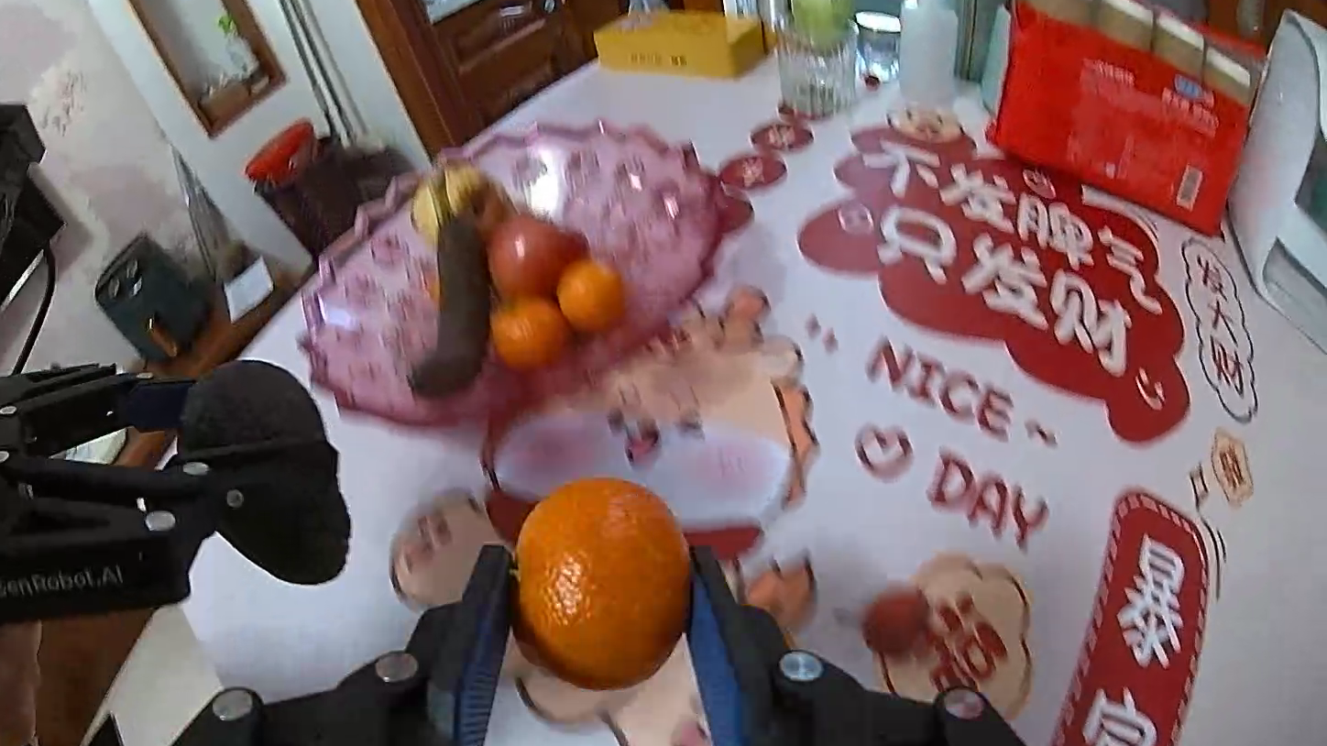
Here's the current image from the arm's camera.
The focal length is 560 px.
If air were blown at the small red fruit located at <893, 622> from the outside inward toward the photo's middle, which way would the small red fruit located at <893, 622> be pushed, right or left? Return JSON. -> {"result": "left"}
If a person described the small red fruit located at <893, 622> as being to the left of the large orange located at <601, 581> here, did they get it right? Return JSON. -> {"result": "no"}
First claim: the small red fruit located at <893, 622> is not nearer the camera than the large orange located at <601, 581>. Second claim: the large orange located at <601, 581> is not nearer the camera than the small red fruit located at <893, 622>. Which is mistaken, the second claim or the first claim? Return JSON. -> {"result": "the second claim"}
